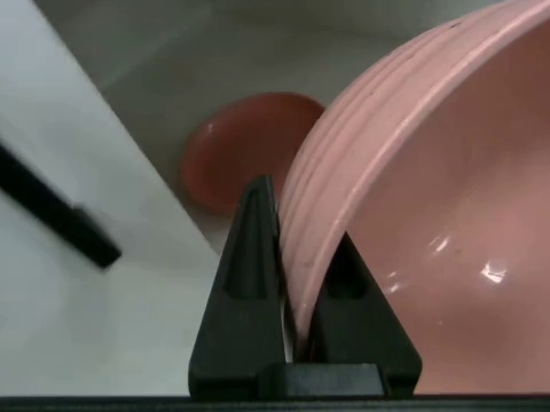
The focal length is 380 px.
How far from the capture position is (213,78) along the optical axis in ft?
1.813

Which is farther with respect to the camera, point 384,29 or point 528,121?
point 384,29

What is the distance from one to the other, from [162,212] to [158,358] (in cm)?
9.8

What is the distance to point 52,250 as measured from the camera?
0.473 ft

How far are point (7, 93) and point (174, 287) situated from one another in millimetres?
124

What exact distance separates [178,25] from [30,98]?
24.74 inches

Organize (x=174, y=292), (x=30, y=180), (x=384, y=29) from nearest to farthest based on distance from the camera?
(x=30, y=180) → (x=174, y=292) → (x=384, y=29)

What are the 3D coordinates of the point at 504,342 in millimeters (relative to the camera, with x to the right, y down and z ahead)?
(100, 60, 168)

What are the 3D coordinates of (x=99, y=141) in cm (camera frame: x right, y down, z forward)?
(-6.8, -2.5, 14.3)

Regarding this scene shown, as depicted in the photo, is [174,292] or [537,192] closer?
[537,192]

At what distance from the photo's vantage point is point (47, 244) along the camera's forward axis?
5.58 inches

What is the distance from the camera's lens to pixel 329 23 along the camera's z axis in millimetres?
539

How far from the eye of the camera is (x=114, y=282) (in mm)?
172

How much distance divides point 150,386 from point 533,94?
0.786 ft

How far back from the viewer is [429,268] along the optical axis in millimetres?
176

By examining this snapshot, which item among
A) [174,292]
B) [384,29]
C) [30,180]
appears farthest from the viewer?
[384,29]

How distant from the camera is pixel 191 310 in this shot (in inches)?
8.76

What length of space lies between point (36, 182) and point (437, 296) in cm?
17.0

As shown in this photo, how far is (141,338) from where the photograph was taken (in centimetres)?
20.0

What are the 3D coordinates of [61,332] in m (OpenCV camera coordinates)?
(-0.095, 0.057, 0.161)

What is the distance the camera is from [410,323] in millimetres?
169

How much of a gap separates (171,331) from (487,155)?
185 millimetres

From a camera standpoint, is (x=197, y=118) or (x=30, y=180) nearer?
(x=30, y=180)
